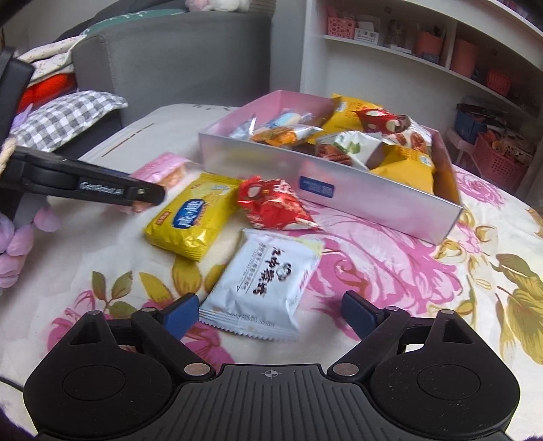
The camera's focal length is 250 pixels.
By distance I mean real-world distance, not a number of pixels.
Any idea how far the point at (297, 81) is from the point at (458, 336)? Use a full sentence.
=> Taking depth into account, the point at (297, 81) and the point at (458, 336) are 120.1 cm apart.
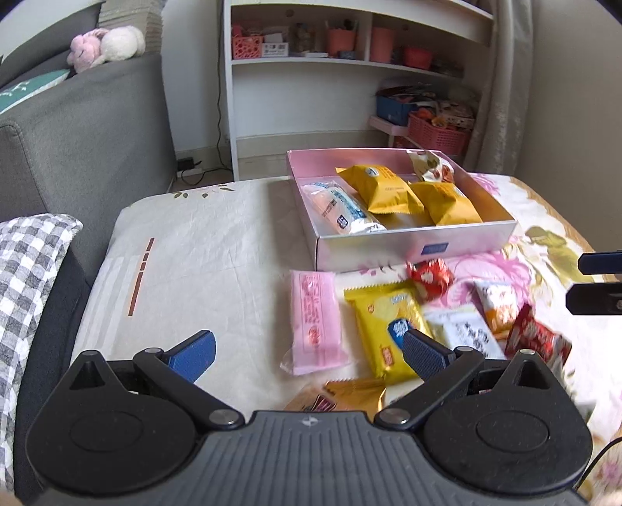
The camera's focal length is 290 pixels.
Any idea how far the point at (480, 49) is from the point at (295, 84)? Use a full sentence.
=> Taking depth into account, the point at (480, 49) and the point at (295, 84) are 78.5 cm apart.
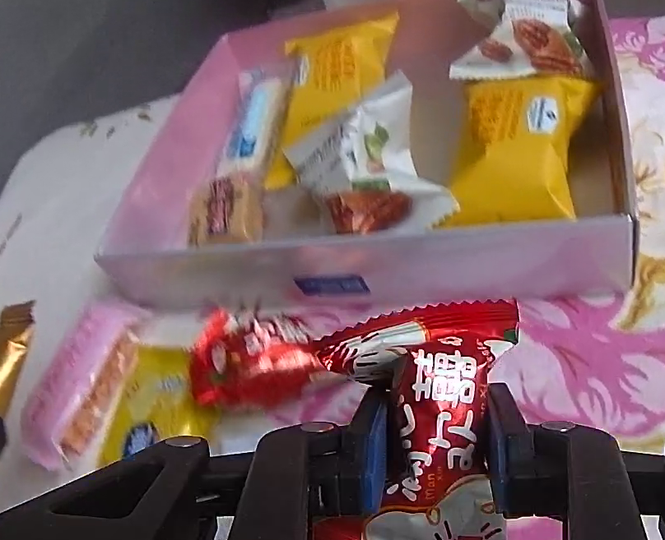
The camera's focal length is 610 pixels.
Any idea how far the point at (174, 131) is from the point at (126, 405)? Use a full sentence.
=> Taking depth into account, the point at (174, 131) and the point at (126, 405) are 16.7 cm apart.
